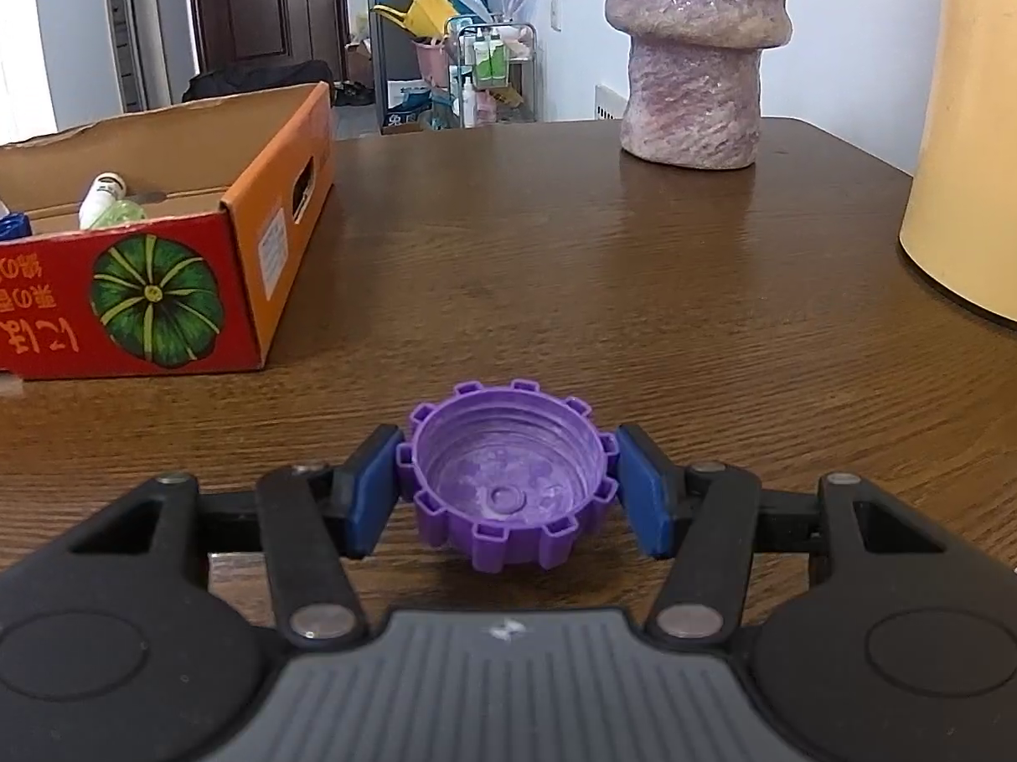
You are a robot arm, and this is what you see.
Which way, right or left in the camera's view, would the small white bottle seen at x=110, y=187 move if kicked on the side turned toward the purple notched bottle cap seen at x=505, y=471? Return JSON.
Answer:
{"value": "left"}
To crop the purple notched bottle cap seen at x=505, y=471 out of this picture while leaving the small white bottle seen at x=110, y=187 in, which edge, left or right, should the crop come from? Return JSON.
Answer:
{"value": "right"}
If depth is the z coordinate along the optical axis, pointing away from the lens, is the depth of the small white bottle seen at x=110, y=187 higher than that of the purple notched bottle cap seen at x=505, y=471? Return JSON.
Answer:
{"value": "yes"}
